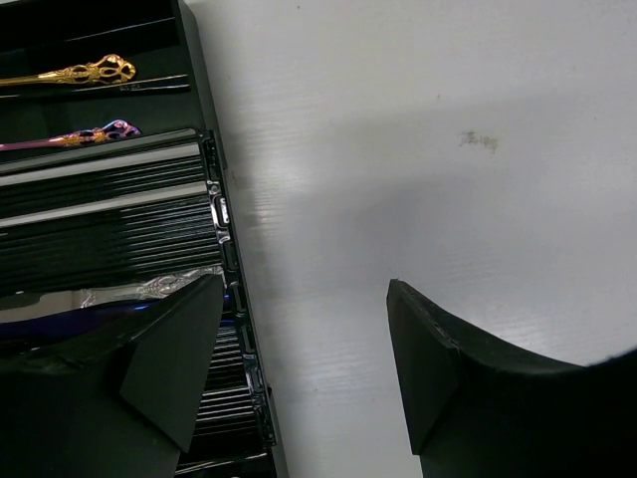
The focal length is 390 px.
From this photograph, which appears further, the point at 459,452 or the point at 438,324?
the point at 438,324

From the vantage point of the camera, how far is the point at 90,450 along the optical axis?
0.069 m

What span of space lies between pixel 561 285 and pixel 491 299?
2.08 inches

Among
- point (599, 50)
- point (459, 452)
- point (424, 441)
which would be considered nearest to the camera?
point (459, 452)

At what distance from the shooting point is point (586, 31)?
0.856 ft

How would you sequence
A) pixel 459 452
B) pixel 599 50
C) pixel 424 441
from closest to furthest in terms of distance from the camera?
pixel 459 452, pixel 424 441, pixel 599 50

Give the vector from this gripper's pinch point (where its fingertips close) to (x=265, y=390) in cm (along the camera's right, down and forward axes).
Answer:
(-2.8, 7.8, 10.0)

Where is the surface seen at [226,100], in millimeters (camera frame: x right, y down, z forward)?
(-64, -99, 270)

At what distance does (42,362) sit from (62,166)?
252mm

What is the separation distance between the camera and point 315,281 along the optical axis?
28.7 centimetres

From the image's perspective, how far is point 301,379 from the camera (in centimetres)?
29.7

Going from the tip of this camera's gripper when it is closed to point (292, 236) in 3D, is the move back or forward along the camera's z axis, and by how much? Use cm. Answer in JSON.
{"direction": "forward", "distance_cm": 13.3}

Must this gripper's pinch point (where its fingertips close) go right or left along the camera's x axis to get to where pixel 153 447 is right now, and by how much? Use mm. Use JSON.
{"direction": "left", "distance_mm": 32}

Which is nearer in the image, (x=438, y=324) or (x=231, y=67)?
(x=438, y=324)

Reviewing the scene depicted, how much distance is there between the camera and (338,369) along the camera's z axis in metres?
0.296

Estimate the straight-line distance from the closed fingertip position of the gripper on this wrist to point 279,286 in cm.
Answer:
14.1

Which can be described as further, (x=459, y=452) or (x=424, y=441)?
(x=424, y=441)

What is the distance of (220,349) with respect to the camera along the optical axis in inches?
11.21

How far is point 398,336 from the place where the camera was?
12.7 centimetres

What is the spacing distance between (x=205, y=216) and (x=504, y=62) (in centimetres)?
23.1

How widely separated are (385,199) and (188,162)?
13.9 cm

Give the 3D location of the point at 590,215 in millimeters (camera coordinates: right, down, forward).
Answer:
(195, -19, 278)

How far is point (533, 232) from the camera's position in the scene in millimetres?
280

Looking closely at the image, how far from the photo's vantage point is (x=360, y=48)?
26.4 cm

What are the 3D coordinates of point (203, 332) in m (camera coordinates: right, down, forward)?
(-0.037, 0.029, 0.126)

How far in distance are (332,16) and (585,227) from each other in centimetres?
23.2

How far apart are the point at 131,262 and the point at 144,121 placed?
3.90 inches
